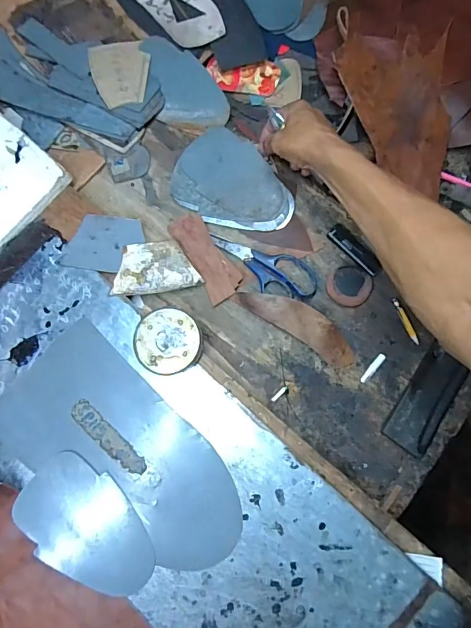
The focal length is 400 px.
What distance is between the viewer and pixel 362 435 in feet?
1.573

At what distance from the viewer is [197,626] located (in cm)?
42.4

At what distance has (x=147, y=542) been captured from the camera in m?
0.443

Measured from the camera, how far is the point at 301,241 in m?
0.528

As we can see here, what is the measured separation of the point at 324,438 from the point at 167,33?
58.9 cm

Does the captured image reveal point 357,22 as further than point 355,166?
Yes

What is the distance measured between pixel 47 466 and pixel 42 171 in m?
0.357

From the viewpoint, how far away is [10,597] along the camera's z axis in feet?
1.409

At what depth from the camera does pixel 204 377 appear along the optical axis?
1.552 ft

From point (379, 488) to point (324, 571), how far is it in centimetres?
10.9

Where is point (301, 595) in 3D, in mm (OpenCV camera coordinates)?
(69, 297, 425)

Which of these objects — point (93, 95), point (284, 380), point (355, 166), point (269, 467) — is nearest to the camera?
point (355, 166)

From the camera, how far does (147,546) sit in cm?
44.2

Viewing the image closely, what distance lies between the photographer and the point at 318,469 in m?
0.448

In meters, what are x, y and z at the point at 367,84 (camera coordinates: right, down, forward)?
(0.178, -0.308, 0.541)

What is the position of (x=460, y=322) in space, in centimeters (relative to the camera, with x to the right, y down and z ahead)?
(17.5, 0.6, 31.2)

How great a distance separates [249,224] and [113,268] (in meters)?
0.182

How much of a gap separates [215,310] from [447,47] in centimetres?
46.8

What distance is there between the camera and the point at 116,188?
1.797 ft

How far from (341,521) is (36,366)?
393mm

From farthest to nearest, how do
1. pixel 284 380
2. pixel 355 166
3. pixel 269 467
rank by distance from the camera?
pixel 284 380, pixel 269 467, pixel 355 166

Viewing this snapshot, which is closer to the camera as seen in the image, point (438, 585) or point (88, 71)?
point (438, 585)

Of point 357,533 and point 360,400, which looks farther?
point 360,400
